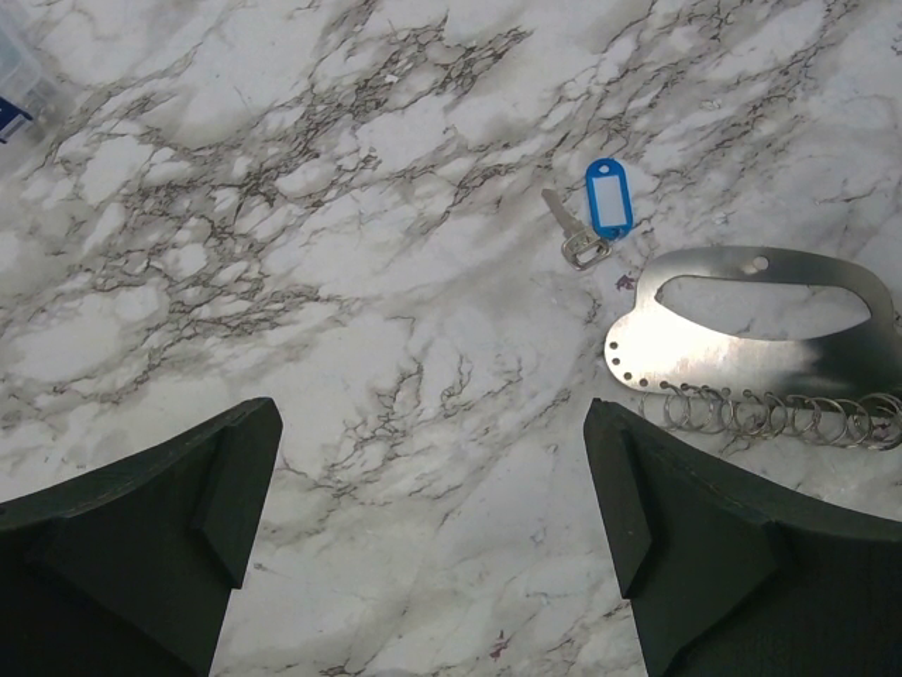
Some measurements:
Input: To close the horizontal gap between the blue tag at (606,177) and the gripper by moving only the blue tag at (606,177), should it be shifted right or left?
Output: Left
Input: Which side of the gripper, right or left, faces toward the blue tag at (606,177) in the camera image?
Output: Right
